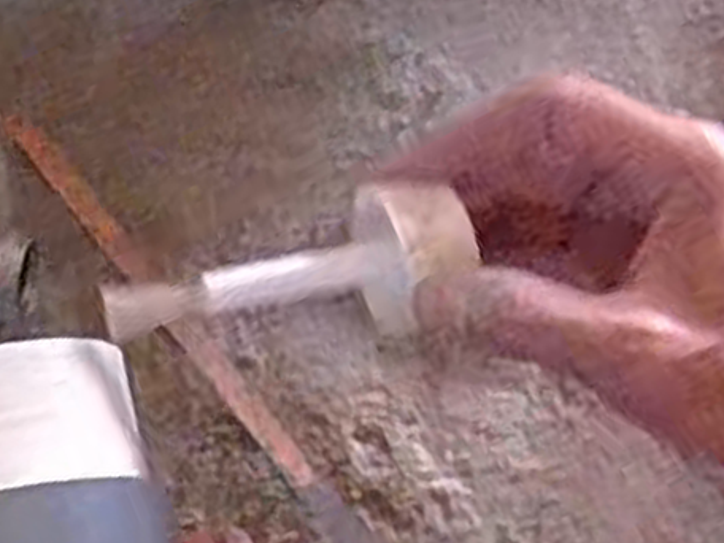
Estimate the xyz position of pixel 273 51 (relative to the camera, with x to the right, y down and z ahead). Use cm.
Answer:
(-4.1, -9.9, 56.9)

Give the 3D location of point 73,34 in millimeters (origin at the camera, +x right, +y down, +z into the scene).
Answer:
(-130, -107, 556)

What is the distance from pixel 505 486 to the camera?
20.99 inches

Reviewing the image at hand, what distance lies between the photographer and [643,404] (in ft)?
1.10

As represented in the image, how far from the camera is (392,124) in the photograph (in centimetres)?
56.9

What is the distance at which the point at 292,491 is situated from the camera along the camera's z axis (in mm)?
513

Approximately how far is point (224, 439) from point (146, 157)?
0.13 metres

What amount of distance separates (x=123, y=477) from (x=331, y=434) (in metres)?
0.20

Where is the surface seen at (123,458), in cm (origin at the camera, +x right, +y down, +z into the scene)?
(-6.4, 4.9, 33.5)

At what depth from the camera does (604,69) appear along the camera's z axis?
60.1 centimetres

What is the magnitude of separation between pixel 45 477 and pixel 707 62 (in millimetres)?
394

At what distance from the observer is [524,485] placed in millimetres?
535

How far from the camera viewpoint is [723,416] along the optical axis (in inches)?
13.15

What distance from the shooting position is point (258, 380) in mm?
523

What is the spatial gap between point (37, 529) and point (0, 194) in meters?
0.20

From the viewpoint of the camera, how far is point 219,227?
1.776ft

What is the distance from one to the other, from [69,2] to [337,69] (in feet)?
0.41
